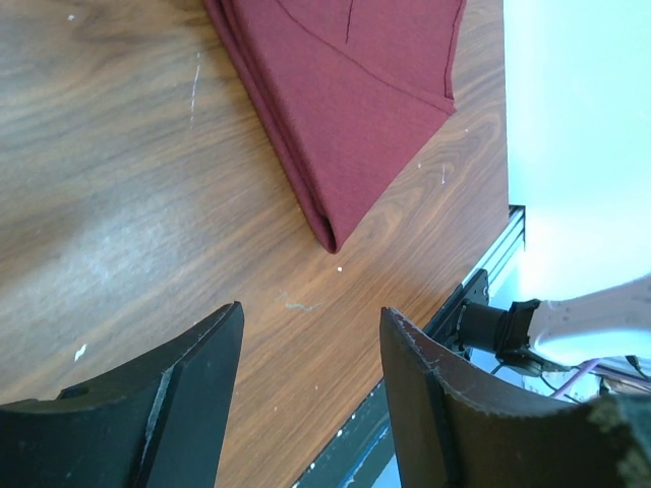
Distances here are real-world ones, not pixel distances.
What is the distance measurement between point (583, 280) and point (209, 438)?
813 mm

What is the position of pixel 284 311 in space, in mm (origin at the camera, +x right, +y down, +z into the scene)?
(-39, 52, 321)

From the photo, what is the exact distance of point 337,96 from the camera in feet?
1.080

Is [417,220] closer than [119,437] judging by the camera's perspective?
No

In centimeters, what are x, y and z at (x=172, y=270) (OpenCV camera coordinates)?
(-9.9, 1.5, 24.4)

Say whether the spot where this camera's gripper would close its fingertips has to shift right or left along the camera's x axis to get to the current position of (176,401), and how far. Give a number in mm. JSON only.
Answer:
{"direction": "left", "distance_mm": 25}

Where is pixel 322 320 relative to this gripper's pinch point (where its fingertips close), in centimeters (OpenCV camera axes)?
(0.0, 4.2, 21.1)

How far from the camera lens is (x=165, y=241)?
23.8cm

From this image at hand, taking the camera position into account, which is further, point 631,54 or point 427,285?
point 631,54

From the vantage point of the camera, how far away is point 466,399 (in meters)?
0.066

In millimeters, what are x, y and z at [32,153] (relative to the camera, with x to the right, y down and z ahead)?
(-140, -44, 183)

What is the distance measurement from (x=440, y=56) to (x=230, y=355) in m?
0.433

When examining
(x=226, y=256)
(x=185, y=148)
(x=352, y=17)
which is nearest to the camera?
(x=185, y=148)

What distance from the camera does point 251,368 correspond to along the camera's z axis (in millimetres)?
304

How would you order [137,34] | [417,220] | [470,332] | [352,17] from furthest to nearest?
[470,332] → [417,220] → [352,17] → [137,34]

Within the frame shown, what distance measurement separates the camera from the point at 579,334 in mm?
386

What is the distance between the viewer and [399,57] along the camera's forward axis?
385mm

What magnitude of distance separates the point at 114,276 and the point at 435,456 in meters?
0.203

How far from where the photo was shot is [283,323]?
1.058 ft

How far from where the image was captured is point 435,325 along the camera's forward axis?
0.533 metres

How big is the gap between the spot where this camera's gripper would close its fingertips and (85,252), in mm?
136

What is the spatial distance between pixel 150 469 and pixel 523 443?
0.207 feet

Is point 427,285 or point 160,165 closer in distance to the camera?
point 160,165

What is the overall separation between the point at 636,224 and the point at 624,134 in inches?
5.98

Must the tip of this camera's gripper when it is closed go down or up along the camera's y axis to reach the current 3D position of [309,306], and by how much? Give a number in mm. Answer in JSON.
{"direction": "down", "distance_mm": 27}

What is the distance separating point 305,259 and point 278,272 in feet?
0.099

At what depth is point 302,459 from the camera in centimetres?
36.7
